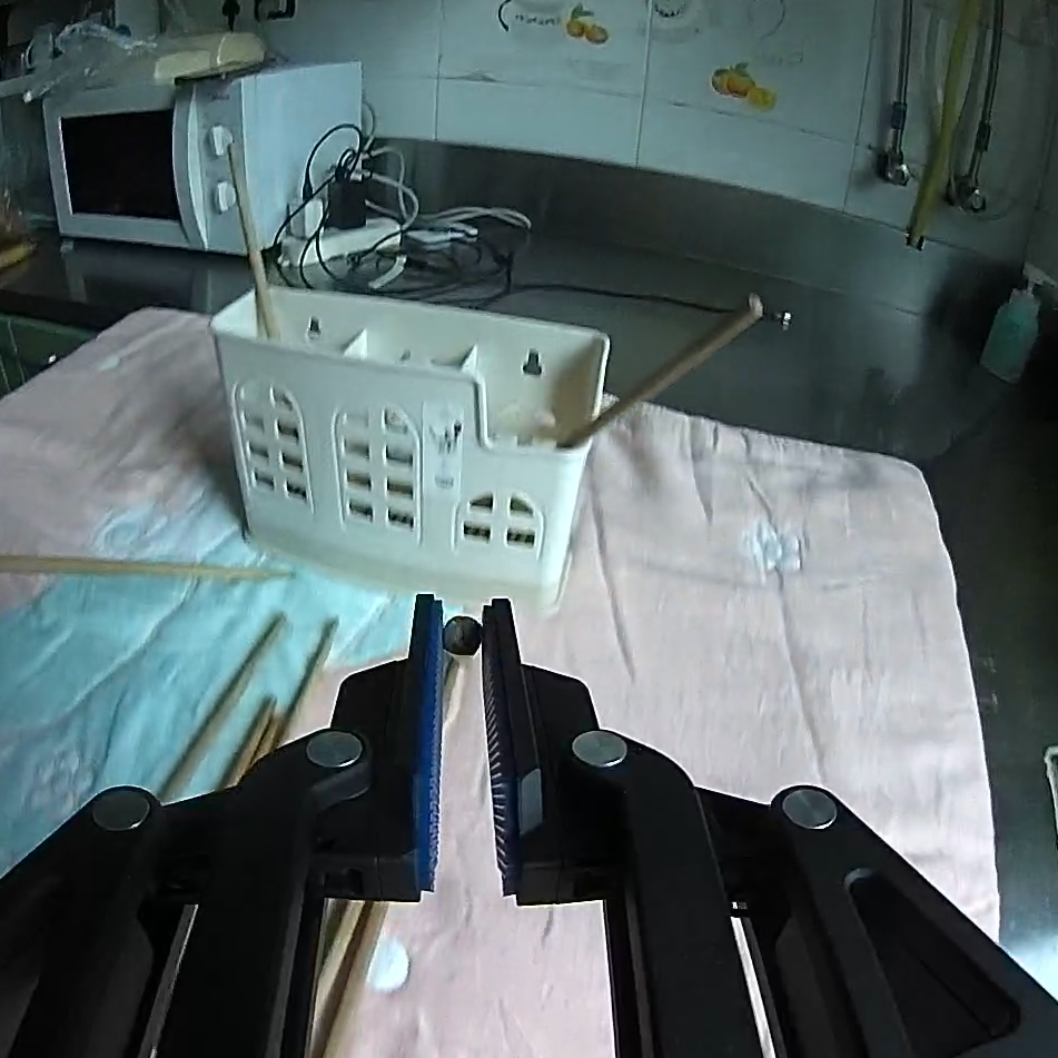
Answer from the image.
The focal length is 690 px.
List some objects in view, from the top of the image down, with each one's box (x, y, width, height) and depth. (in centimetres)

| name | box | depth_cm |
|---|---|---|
| clear plastic bag | [23, 21, 143, 79] | 79.5 |
| white microwave | [43, 62, 319, 192] | 84.4 |
| soap dispenser bottle | [980, 265, 74, 119] | 67.9 |

